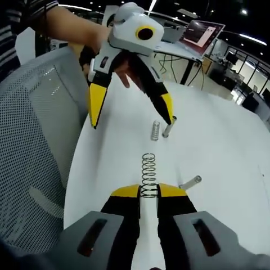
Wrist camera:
Query: Camera-to-spot at x=140, y=39 range?
Result: 13.0 cm
Query: Which has the larger depth value, the spot at x=66, y=155 or the spot at x=241, y=95?
Result: the spot at x=241, y=95
Query: The spot at x=220, y=51 or the spot at x=62, y=88, farther from camera?
Result: the spot at x=220, y=51
Query: Report the depth value at the spot at x=156, y=135.
Result: 26.4 cm
Query: Please determine how far apart the spot at x=241, y=95 and the spot at x=134, y=168 are.
Result: 549.4 cm
